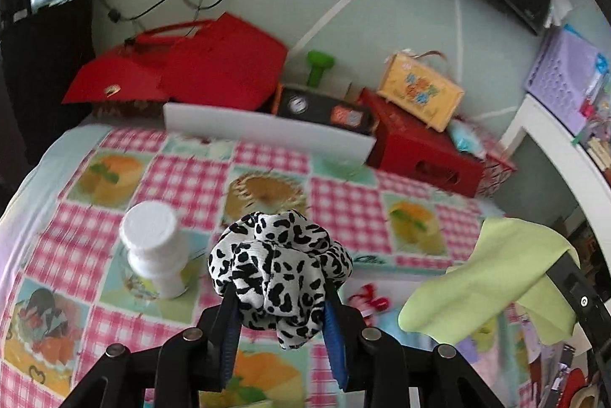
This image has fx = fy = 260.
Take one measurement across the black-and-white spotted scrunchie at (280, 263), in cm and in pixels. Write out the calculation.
Physical span: about 6.0 cm
Opposite edges: (245, 326), (307, 219)
Span in the image = sqrt((307 - 245)^2 + (326 - 219)^2) = 124 px
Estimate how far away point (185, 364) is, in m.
0.064
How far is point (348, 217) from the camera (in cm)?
36.8
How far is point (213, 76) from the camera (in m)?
0.392
